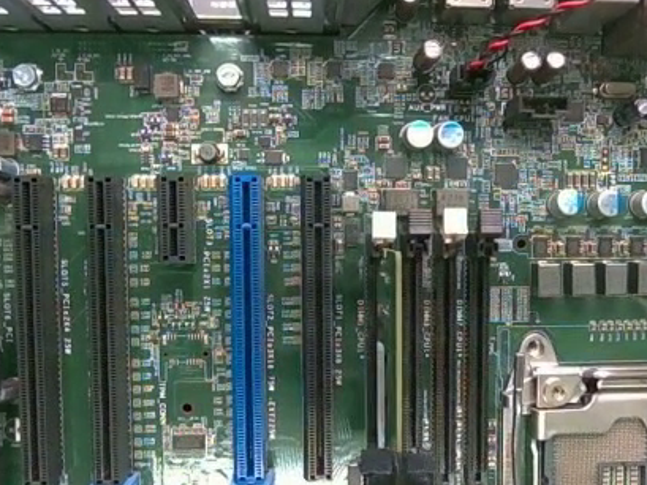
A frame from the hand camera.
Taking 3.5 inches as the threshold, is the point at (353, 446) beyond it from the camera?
yes
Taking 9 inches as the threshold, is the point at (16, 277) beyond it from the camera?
no
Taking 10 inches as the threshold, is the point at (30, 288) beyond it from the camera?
no
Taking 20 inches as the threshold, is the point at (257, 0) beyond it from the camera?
no
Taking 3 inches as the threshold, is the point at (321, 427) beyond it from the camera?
yes
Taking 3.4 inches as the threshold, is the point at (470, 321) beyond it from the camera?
yes
